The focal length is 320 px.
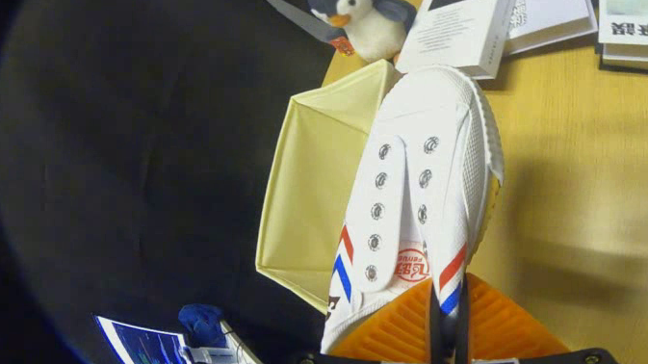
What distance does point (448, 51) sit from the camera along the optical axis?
33.6cm

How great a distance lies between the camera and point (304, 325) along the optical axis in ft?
4.004

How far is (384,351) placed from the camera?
0.280 ft

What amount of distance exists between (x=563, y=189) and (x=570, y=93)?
13.2cm

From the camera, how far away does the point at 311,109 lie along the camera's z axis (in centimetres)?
43.9

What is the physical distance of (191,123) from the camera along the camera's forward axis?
94.1cm

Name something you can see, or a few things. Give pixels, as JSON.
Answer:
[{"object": "small lit screen", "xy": [151, 354]}]

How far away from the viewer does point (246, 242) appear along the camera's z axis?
108.7 cm

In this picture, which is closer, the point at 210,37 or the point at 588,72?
the point at 588,72

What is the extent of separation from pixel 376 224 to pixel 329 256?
1.030 feet

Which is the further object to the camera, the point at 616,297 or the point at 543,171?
the point at 543,171

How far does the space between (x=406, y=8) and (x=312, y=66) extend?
75.8 cm

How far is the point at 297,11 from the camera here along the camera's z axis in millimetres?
1046

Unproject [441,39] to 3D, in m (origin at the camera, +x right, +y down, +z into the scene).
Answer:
(0.141, -0.215, 0.354)

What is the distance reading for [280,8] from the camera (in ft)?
3.471

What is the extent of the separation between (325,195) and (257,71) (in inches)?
30.19

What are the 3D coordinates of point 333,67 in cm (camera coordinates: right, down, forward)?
(0.8, -31.8, 74.4)

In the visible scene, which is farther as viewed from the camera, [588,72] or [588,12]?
[588,72]
